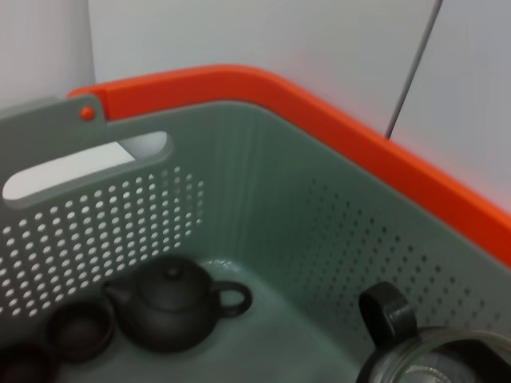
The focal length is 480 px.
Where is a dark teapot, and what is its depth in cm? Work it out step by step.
Location: (169, 307)
Endpoints: (121, 327), (219, 281)
Size in the image = sqrt((219 - 121)^2 + (327 - 281)^2) = 108 px
Physical size: about 8.2 cm
Depth = focal length * physical size / size in the image = 480 * 8.2 / 108 = 36.4 cm
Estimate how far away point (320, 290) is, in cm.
39.6
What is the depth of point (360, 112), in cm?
31.4
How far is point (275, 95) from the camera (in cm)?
34.8
